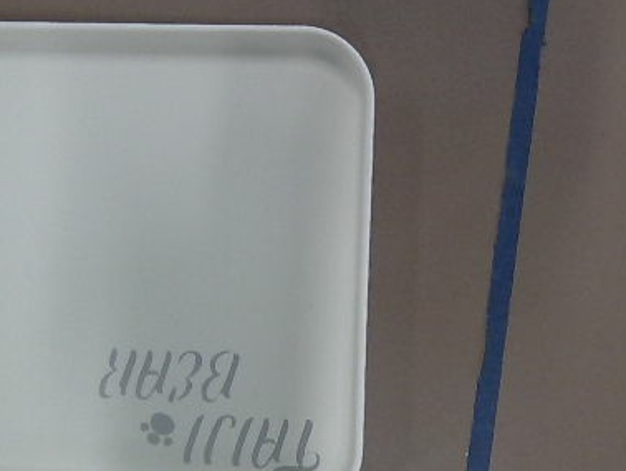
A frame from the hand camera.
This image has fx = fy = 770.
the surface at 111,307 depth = 14 inches
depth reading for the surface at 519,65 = 14 inches
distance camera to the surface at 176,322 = 14 inches
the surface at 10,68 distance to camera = 14 inches
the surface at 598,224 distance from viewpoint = 14 inches
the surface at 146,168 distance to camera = 14 inches
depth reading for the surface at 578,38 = 14 inches
